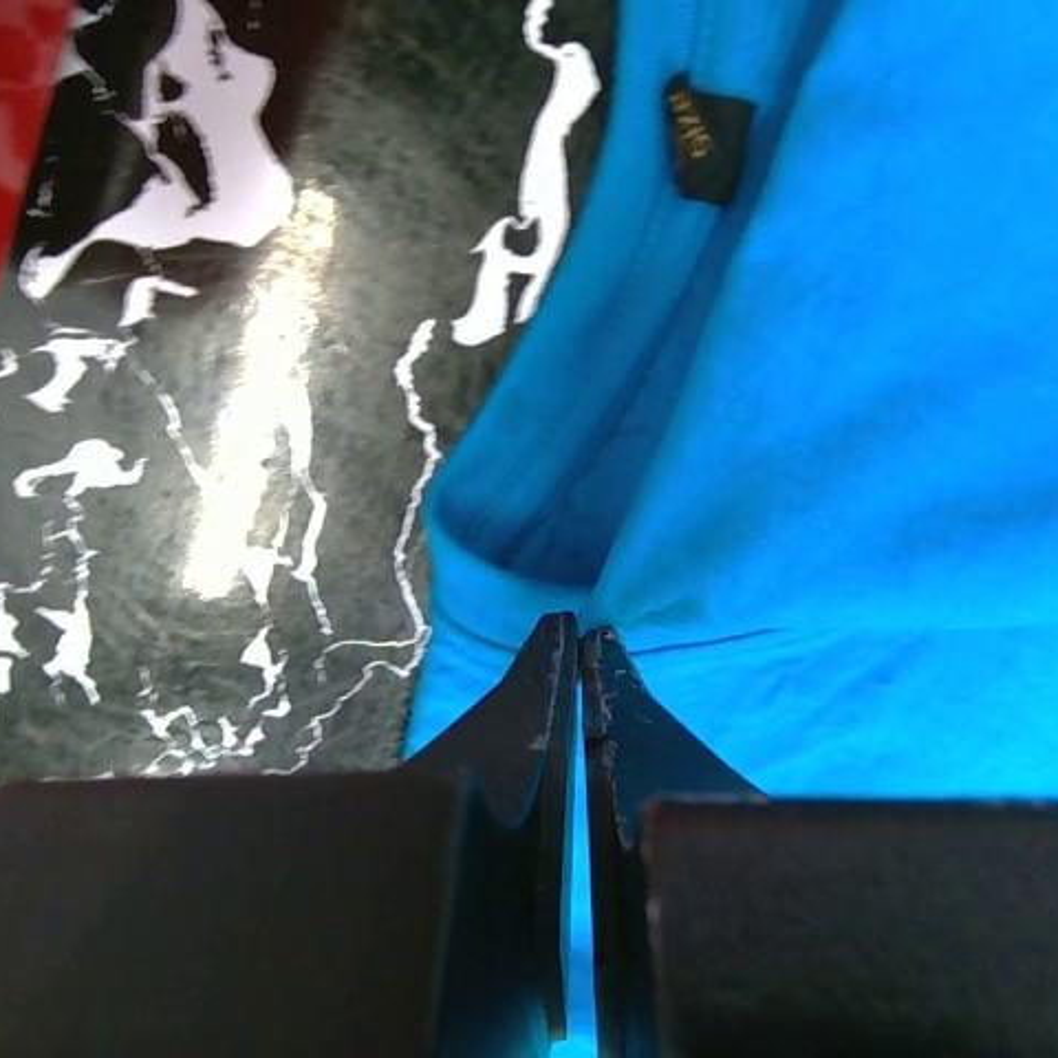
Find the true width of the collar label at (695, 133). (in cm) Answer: approx. 1.3 centimetres
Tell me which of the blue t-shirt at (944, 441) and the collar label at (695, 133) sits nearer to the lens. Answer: the collar label
